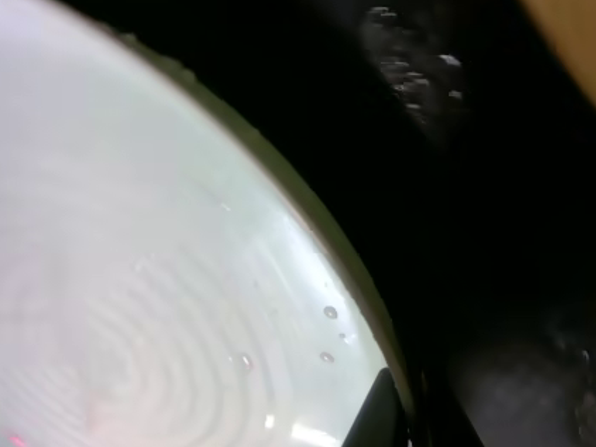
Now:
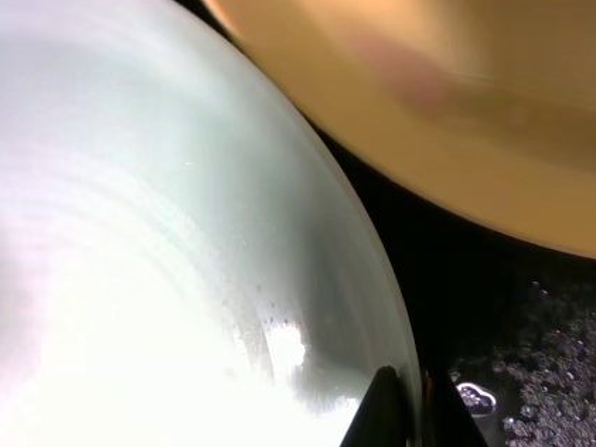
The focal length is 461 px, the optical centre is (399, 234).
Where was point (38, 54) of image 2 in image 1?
out of view
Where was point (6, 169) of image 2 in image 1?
out of view
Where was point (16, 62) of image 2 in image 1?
out of view
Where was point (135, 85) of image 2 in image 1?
out of view
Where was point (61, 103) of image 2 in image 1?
out of view
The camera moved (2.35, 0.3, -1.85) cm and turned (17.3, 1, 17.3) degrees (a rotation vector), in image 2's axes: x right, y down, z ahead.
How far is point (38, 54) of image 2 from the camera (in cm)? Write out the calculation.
Match in image 1: out of view, so can't triangulate
Depth: about 9.2 cm
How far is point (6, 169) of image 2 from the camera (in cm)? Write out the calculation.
Match in image 1: out of view, so can't triangulate
Depth: about 9.9 cm
